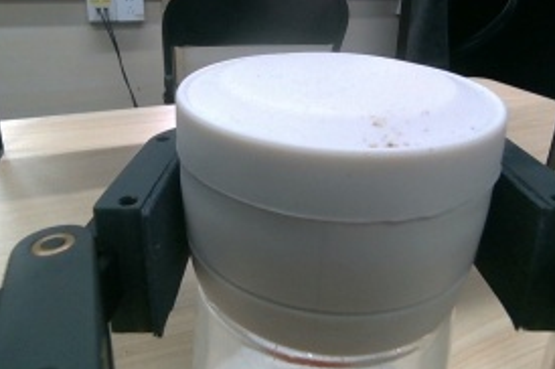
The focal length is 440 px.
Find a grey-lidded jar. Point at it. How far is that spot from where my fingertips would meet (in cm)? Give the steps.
Where the fingertips would meet: pixel (318, 157), depth ≈ 11.4 cm
Grey-lidded jar: pixel (339, 179), depth ≈ 6.0 cm
Ahead = object depth - fingertip depth = 6.0 - 11.4 = -5.4 cm
Right of the fingertips ≈ -0.2 cm
Down from the fingertips ≈ -0.1 cm
Straight-line distance = √(ahead² + right² + down²) = √((-5.4)² + (-0.2)² + (-0.1)²) = 5.4 cm
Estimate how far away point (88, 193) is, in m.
0.307
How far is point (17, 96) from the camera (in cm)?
132.7
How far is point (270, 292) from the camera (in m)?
0.069
